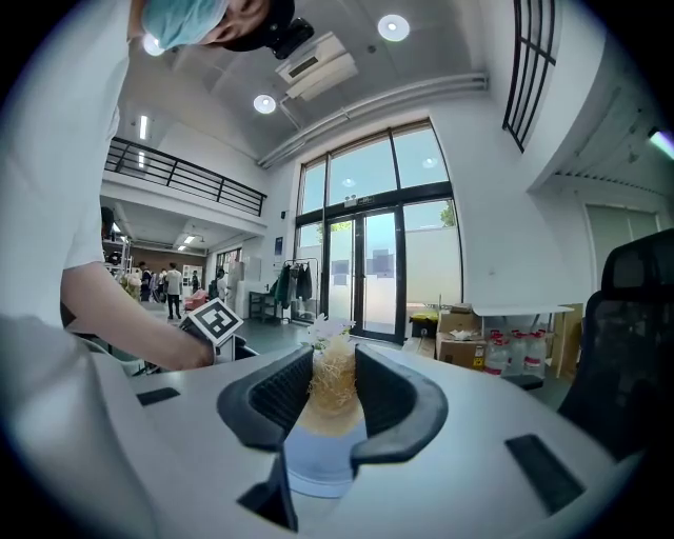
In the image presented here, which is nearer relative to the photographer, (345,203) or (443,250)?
(443,250)

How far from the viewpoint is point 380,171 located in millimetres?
2824

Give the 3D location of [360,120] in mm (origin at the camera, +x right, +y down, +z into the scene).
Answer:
(573, -3284, 2806)

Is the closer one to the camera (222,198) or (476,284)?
(476,284)

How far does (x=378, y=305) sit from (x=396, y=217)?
1.568 metres

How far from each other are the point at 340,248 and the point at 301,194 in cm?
197.5

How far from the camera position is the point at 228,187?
133.14 inches

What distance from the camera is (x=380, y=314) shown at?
2591mm

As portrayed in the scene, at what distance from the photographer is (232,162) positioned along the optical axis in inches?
133.68

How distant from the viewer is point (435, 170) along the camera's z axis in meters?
2.271

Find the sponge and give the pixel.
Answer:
(335, 393)

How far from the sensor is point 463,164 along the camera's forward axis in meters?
1.794

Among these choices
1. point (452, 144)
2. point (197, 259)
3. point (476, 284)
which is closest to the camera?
point (476, 284)

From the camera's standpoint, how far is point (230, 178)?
3383mm

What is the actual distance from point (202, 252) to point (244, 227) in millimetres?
3968

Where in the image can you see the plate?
(317, 458)

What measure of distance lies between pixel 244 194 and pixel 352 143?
10.043ft

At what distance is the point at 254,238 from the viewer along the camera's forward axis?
4.434m

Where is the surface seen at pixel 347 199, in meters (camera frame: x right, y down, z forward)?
(0.241, -1.376, 3.116)
